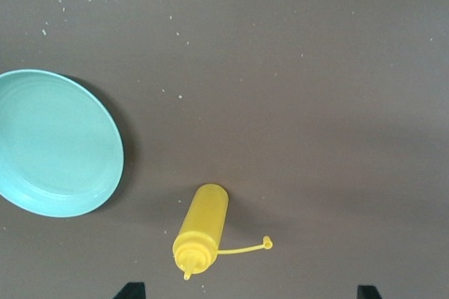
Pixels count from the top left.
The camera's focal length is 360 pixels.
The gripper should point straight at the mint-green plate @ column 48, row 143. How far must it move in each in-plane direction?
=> Left 29.6 cm / up 4.8 cm
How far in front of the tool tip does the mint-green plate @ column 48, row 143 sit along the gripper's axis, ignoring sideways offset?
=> 32.8 cm
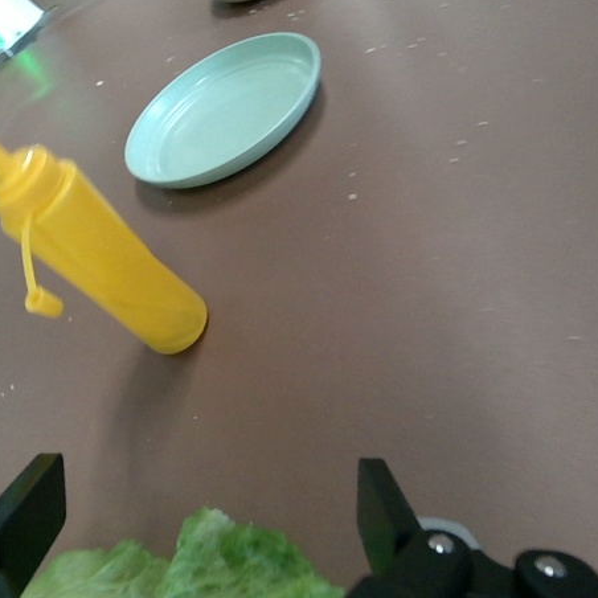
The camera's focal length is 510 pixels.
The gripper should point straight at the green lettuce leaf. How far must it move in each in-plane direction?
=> Left 0.8 cm / down 7.7 cm
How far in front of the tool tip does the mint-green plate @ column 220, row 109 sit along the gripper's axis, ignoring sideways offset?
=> 36.1 cm
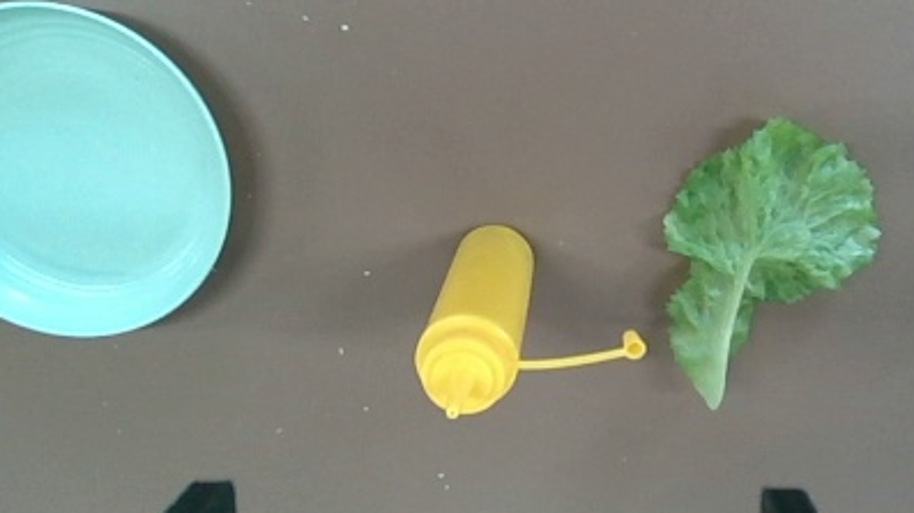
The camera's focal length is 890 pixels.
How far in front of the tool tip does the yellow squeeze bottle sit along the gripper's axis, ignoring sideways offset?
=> 23.0 cm
